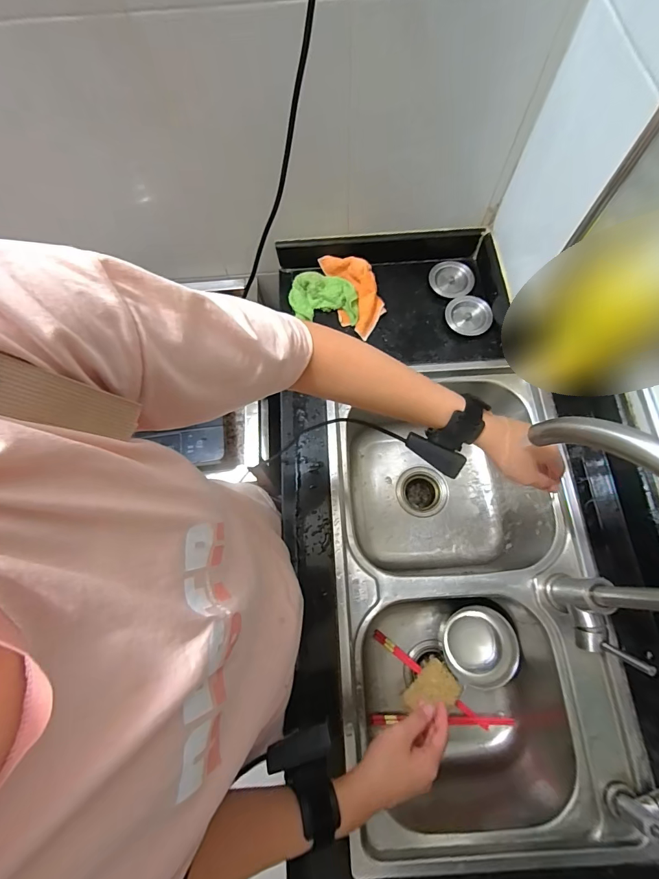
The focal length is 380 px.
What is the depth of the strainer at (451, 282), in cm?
74.0
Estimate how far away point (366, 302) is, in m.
0.695
